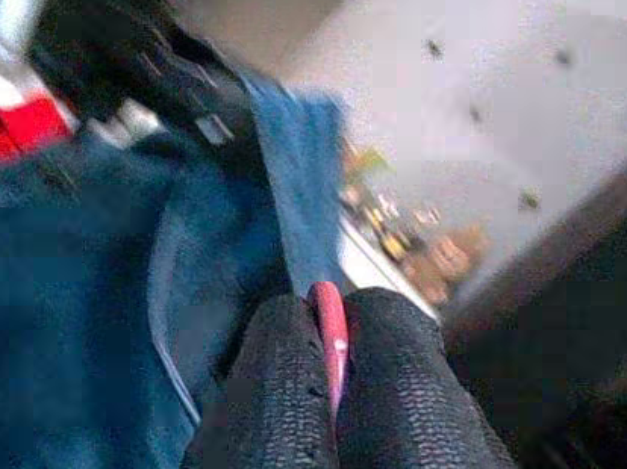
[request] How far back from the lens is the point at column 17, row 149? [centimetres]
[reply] 62.8 cm
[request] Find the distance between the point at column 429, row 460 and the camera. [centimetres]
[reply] 5.8 cm
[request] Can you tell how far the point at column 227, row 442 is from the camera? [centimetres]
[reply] 6.2 cm
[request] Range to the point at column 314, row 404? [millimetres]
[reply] 65 mm
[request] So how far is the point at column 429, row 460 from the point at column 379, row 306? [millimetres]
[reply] 28 mm
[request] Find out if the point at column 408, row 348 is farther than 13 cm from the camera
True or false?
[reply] false
